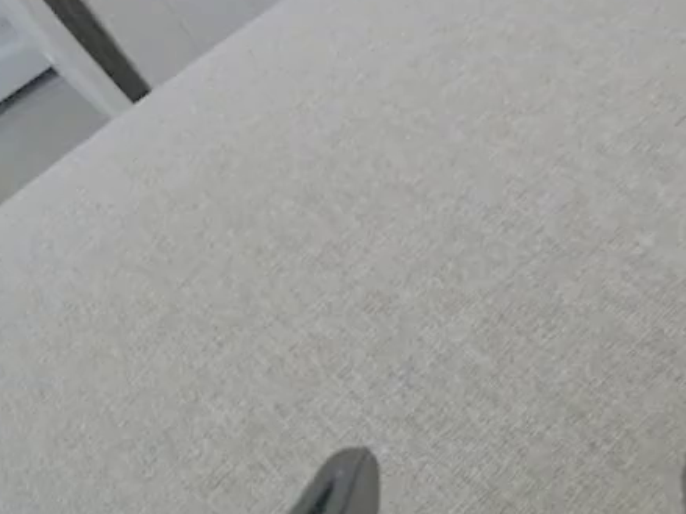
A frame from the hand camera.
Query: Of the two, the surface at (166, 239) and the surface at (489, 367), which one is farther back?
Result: the surface at (166, 239)
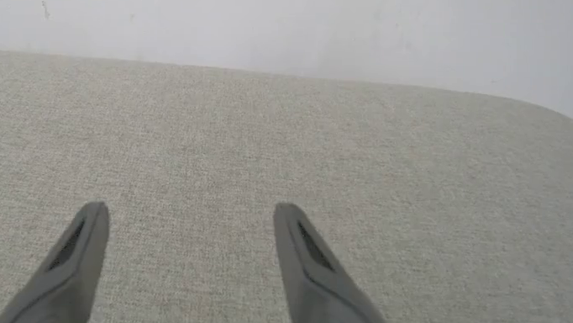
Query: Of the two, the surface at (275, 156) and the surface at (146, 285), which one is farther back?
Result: the surface at (275, 156)
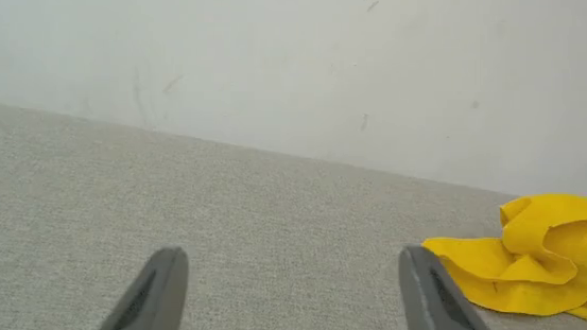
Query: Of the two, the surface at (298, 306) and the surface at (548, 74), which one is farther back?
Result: the surface at (548, 74)
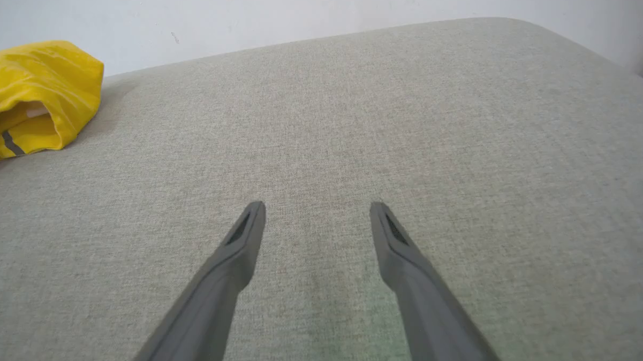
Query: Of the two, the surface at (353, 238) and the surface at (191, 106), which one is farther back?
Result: the surface at (191, 106)
